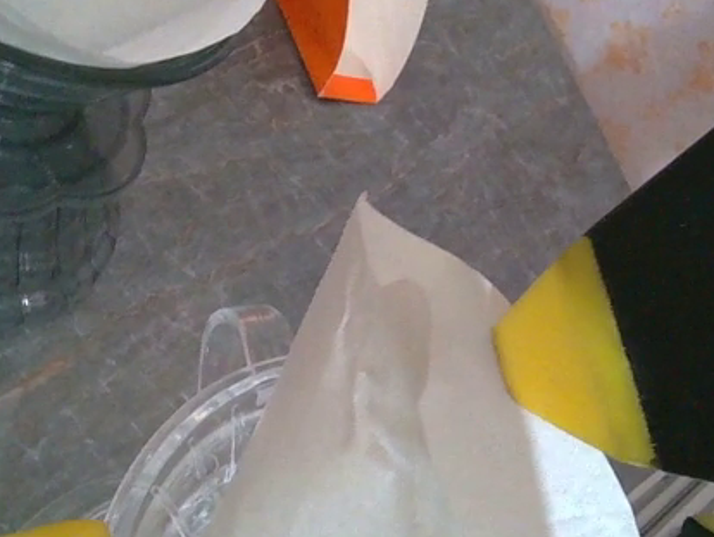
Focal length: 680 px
What distance is the point at (x=221, y=320) from the camera at (cm)? Answer: 33.9 cm
What distance is the point at (x=480, y=480) from the camera at (cm)? Answer: 11.9 cm
What distance is the point at (x=395, y=149) from the camera at (cm)? Answer: 47.1 cm
What distance is the point at (x=311, y=480) from the camera at (cm)? Answer: 11.8 cm
What distance is the point at (x=523, y=204) from the camera at (cm)? Answer: 53.0 cm
What distance is the point at (x=440, y=461) from the camera at (cm)? Answer: 11.9 cm
